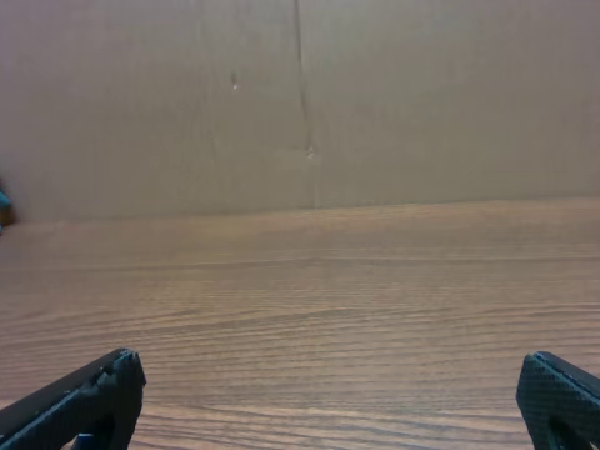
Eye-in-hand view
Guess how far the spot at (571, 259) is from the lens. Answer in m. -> About 0.427 meters.
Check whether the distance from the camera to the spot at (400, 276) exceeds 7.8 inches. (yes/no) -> Yes.
